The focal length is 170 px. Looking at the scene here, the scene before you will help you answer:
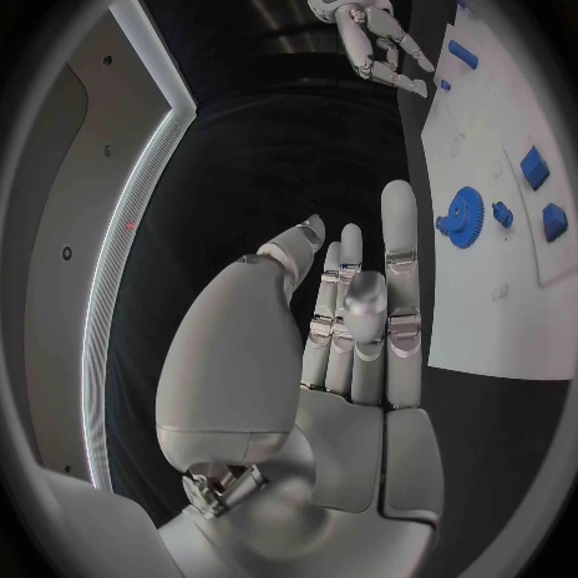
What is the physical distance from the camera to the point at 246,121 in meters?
0.785

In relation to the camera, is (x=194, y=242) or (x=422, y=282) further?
(x=194, y=242)

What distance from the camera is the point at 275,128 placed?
2.347 ft

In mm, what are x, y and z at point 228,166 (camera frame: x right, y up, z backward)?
(-303, 489, -730)

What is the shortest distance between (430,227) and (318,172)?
497 millimetres

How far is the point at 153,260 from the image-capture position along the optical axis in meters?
0.738

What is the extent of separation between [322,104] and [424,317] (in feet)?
3.246

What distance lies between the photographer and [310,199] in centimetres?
60.5

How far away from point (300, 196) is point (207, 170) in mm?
554

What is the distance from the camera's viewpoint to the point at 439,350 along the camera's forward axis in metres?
0.167

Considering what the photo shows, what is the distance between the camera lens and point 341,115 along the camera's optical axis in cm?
67.9

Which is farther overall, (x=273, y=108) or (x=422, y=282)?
(x=273, y=108)

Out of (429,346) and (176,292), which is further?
(176,292)

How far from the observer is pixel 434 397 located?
0.510ft

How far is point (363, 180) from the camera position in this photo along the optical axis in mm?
598

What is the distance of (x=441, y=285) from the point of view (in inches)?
7.41

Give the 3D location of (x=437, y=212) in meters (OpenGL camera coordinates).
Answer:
(0.257, 0.107, -0.212)

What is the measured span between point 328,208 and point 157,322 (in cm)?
86.8

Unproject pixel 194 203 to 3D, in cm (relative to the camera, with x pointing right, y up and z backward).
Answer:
(-47.1, 34.1, -73.2)

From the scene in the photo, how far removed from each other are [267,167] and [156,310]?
75.4 cm

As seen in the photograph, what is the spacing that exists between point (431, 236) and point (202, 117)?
1.490 meters
